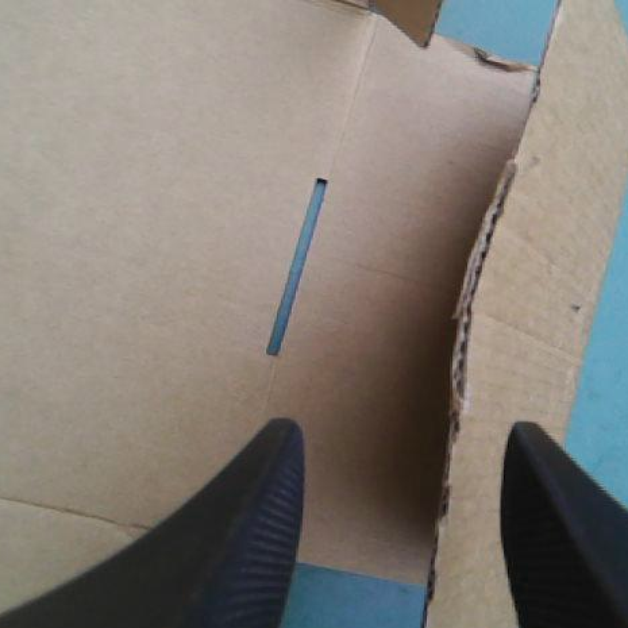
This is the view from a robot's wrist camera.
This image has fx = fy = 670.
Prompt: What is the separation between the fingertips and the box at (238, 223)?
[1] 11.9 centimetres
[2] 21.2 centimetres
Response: [1]

